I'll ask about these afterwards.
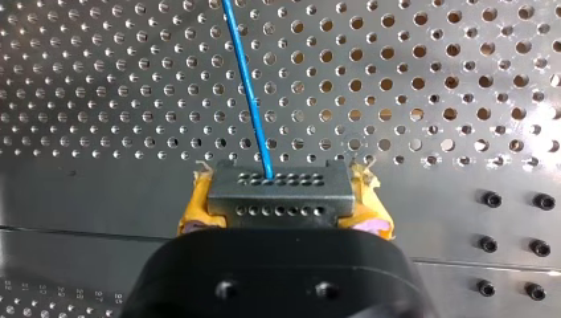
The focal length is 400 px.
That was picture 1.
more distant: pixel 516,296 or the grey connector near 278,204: pixel 516,296
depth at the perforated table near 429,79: 258 mm
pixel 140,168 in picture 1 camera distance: 321 mm
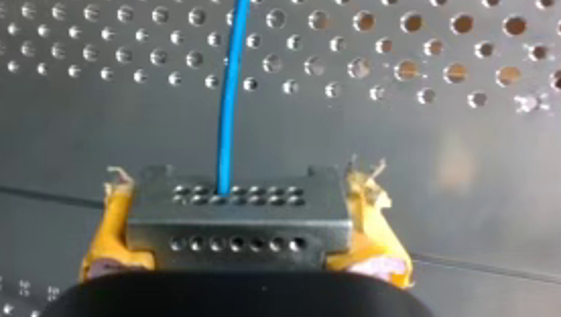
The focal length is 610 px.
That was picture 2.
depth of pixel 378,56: 270 mm
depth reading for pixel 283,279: 86 mm
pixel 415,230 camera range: 273 mm
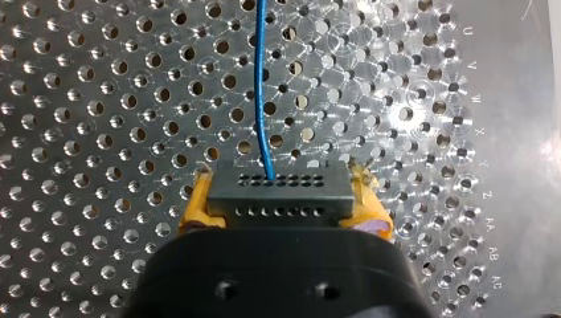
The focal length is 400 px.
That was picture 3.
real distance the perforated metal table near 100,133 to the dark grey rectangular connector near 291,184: 162 mm
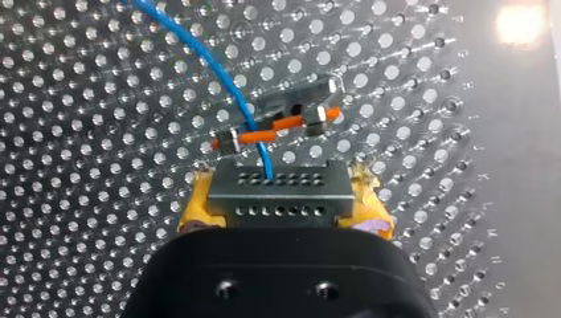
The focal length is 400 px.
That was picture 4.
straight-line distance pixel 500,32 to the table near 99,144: 294 mm
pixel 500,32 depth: 240 mm
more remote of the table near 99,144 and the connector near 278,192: the table
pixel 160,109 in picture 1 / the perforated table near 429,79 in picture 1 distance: 196 mm
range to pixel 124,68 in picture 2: 308 mm
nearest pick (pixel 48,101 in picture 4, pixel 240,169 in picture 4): pixel 240,169 in picture 4
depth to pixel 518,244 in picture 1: 259 mm
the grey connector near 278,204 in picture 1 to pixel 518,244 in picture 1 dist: 215 mm
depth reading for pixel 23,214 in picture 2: 337 mm
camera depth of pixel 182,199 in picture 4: 315 mm
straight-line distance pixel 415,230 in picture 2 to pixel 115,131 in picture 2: 159 mm
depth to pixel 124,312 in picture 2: 79 mm
